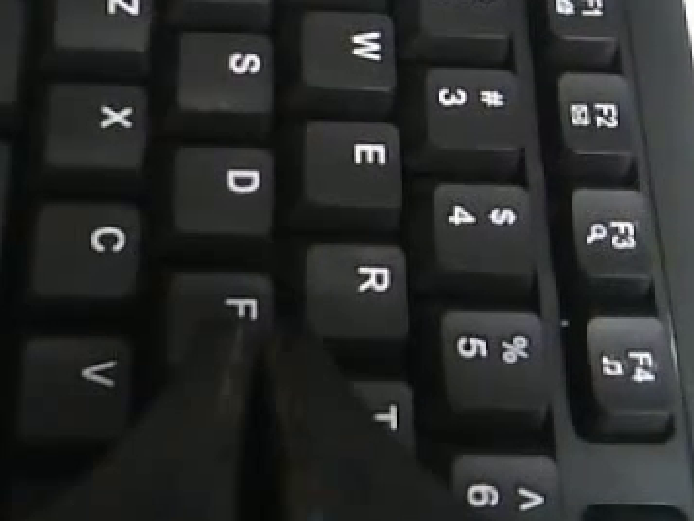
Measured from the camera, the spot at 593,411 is 138 mm away.
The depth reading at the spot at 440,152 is 144 mm.
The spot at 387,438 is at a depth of 89 mm.
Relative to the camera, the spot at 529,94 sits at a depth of 151 mm.
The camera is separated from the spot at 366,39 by 147 mm.
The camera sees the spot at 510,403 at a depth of 135 mm.
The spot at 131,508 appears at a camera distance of 73 mm.
